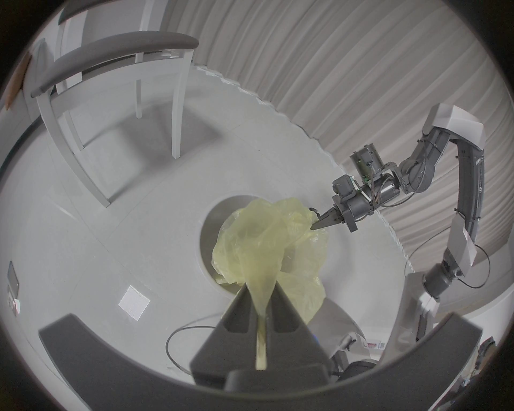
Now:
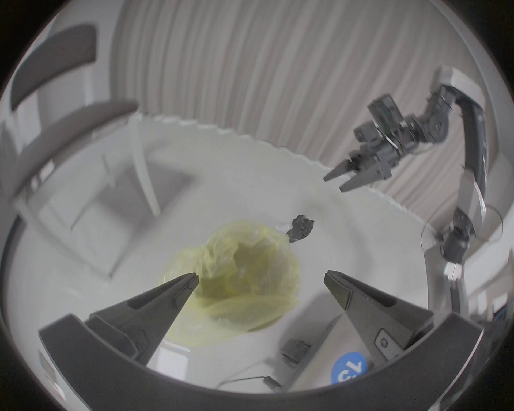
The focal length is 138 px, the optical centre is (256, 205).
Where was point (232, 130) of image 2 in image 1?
[271, 105]
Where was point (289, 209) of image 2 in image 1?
[303, 198]
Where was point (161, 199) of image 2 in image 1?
[183, 144]
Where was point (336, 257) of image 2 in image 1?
[328, 260]
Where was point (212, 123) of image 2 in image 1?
[254, 90]
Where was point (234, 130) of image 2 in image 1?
[273, 106]
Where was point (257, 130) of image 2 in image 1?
[295, 113]
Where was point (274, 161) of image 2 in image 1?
[302, 149]
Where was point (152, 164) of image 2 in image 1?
[184, 110]
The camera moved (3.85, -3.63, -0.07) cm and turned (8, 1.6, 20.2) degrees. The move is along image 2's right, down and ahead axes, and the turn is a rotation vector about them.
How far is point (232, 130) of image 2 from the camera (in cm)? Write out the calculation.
Match in image 1: (271, 105)
Lens distortion: too large to triangulate
Estimated depth: about 127.1 cm
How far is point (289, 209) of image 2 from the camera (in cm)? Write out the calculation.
Match in image 1: (303, 198)
Lens distortion: small
Without the rotation = (303, 198) rotated by (-8, -1.6, -20.2) degrees = (297, 202)
Shift in x = 297 - 289 = 8 px, too small to triangulate
Estimated depth: about 77.3 cm
